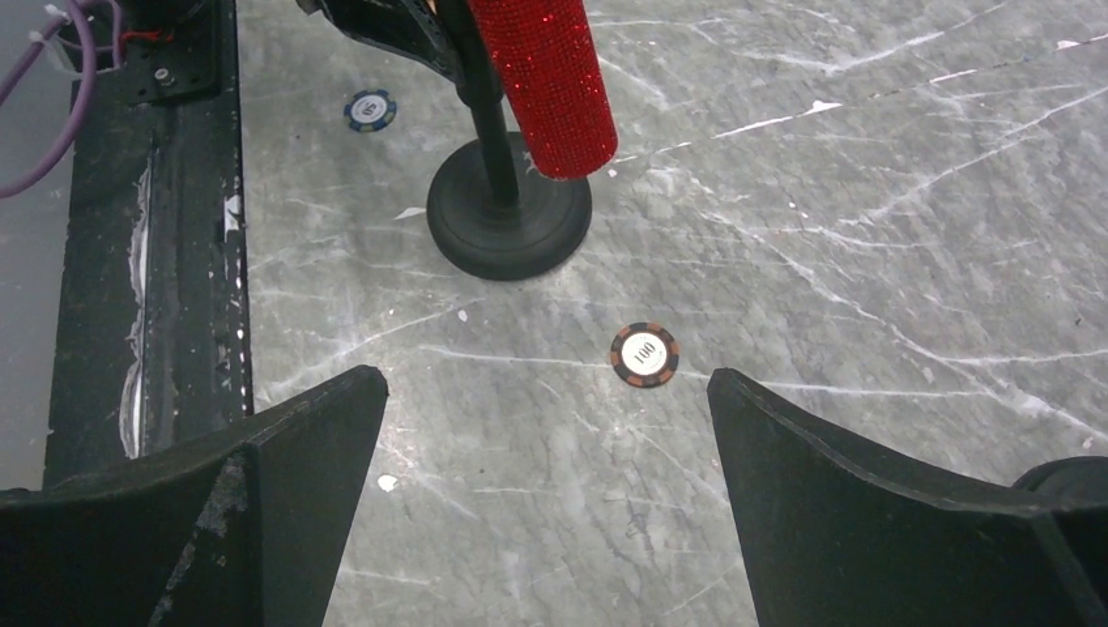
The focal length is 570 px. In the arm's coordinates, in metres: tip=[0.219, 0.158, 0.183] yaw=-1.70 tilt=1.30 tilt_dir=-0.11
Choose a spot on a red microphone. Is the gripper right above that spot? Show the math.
Red microphone: at (536, 35)
Where the gripper would land: (570, 479)
Gap right in the picture ≈ -0.005 m
Gap up in the picture ≈ 0.123 m
Picture right, in the arm's axes = (cos(yaw), sin(yaw)) = (cos(-1.70), sin(-1.70)) = (-0.129, -0.992)
Picture up, in the arm's axes = (-sin(yaw), cos(yaw)) = (0.992, -0.129)
Move = gap right × picture right + gap up × picture up = -0.005 × (-0.129, -0.992) + 0.123 × (0.992, -0.129) = (0.123, -0.011) m
Goal = tip + move = (0.219, 0.158) + (0.123, -0.011) = (0.342, 0.147) m
Distance to move = √(0.123² + (-0.011)²) = 0.123 m
Lined up (within 0.02 m)? 0.123 ≥ 0.02, so no
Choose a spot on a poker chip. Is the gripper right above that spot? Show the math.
Poker chip: at (644, 345)
Where the gripper would land: (570, 479)
Gap right in the picture ≈ 0.044 m
Gap up in the picture ≈ 0.077 m
Picture right, in the arm's axes = (cos(yaw), sin(yaw)) = (cos(-1.70), sin(-1.70)) = (-0.129, -0.992)
Picture up, in the arm's axes = (-sin(yaw), cos(yaw)) = (0.992, -0.129)
Move = gap right × picture right + gap up × picture up = 0.044 × (-0.129, -0.992) + 0.077 × (0.992, -0.129) = (0.071, -0.054) m
Goal = tip + move = (0.219, 0.158) + (0.071, -0.054) = (0.290, 0.104) m
Distance to move = √(0.071² + (-0.054)²) = 0.089 m
Lined up (within 0.02 m)? 0.089 ≥ 0.02, so no
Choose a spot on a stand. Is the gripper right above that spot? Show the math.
Stand: at (510, 218)
Where the gripper would land: (570, 479)
Gap right in the picture ≈ -0.038 m
Gap up in the picture ≈ 0.157 m
Picture right, in the arm's axes = (cos(yaw), sin(yaw)) = (cos(-1.70), sin(-1.70)) = (-0.129, -0.992)
Picture up, in the arm's axes = (-sin(yaw), cos(yaw)) = (0.992, -0.129)
Move = gap right × picture right + gap up × picture up = -0.038 × (-0.129, -0.992) + 0.157 × (0.992, -0.129) = (0.161, 0.017) m
Goal = tip + move = (0.219, 0.158) + (0.161, 0.017) = (0.380, 0.175) m
Distance to move = √(0.161² + 0.017²) = 0.162 m
Lined up (within 0.02 m)? 0.162 ≥ 0.02, so no
